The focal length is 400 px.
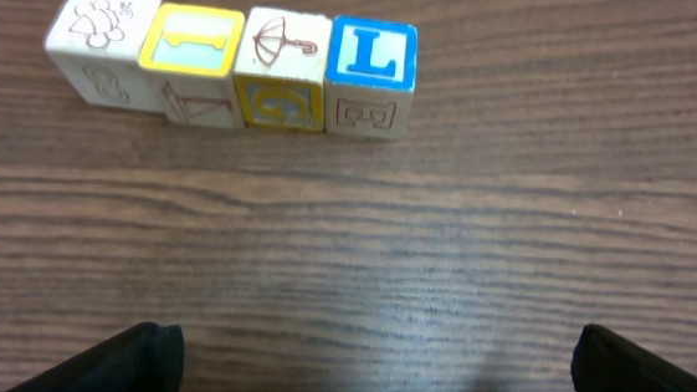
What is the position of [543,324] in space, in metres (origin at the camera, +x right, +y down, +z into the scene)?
(0.065, 0.043, 0.131)

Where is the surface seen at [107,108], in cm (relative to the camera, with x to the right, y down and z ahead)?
(-9.3, -3.3, 15.8)

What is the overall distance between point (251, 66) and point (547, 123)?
0.120 m

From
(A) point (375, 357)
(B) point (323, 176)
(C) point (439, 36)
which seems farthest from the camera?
(C) point (439, 36)

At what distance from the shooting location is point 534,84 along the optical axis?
6.90 inches

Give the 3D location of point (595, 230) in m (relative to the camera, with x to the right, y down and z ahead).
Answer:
(0.092, 0.013, 0.146)

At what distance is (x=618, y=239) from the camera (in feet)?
0.477

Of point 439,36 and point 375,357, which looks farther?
point 439,36

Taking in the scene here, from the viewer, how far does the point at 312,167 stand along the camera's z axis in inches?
5.97

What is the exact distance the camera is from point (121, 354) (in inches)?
3.03

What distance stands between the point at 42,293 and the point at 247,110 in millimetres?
88

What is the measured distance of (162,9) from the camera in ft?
0.464

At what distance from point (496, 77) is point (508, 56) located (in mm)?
15

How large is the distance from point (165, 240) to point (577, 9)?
0.702ft

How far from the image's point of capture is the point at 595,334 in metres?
0.083

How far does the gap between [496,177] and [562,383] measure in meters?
0.074

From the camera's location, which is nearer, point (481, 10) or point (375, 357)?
point (375, 357)

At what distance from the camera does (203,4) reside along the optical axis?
7.28 inches

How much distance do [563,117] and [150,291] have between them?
0.171m

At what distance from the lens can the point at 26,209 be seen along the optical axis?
14.0 cm

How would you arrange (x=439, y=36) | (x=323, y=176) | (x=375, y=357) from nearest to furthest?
1. (x=375, y=357)
2. (x=323, y=176)
3. (x=439, y=36)

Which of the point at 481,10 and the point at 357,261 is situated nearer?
the point at 357,261

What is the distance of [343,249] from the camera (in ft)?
0.455
